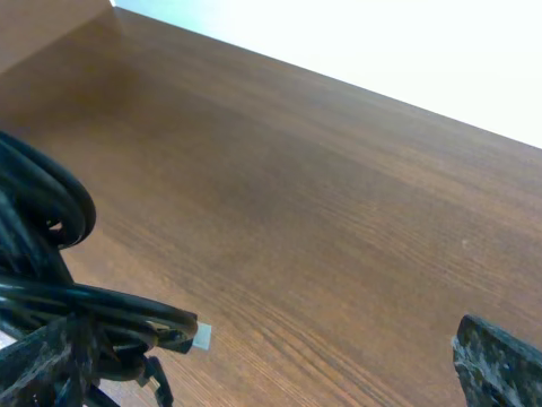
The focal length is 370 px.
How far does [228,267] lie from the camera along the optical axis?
1.460ft

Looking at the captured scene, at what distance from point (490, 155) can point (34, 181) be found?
1.781ft

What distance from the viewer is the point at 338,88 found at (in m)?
0.614

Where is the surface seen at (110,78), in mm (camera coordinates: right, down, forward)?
(-311, -241, 713)

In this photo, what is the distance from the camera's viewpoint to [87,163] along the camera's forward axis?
0.580 metres

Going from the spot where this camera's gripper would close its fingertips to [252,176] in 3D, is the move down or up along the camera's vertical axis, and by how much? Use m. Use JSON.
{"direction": "up", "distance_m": 0.072}

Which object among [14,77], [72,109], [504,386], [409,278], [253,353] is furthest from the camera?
[14,77]

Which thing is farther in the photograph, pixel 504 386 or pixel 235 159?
pixel 235 159

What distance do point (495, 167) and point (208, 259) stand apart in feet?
1.298

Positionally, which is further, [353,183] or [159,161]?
[159,161]

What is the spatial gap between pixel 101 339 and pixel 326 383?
1.004ft

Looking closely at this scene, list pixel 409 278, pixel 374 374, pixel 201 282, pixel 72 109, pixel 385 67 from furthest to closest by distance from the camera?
pixel 72 109, pixel 385 67, pixel 201 282, pixel 409 278, pixel 374 374

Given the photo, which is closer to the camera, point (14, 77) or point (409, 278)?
point (409, 278)

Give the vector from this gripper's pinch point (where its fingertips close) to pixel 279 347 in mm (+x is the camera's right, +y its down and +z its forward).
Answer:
(7, 116, 288)

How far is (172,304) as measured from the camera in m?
0.425

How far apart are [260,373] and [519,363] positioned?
1.105 ft

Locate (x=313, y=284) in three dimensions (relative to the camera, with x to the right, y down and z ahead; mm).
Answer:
(49, 92, 419)

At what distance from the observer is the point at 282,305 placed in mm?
408

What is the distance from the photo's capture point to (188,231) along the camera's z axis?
18.99 inches

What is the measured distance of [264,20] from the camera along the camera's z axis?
0.635 m

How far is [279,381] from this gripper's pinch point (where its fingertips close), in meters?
0.304

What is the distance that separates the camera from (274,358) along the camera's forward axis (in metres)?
0.377

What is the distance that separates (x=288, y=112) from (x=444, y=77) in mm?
234

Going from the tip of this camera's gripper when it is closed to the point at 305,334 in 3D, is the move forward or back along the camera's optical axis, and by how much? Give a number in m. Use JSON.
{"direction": "forward", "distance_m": 0.293}

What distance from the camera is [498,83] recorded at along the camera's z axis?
1.520ft

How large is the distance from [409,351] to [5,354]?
14.60 inches

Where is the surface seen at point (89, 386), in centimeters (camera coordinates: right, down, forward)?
(-4.4, 4.5, 9.1)
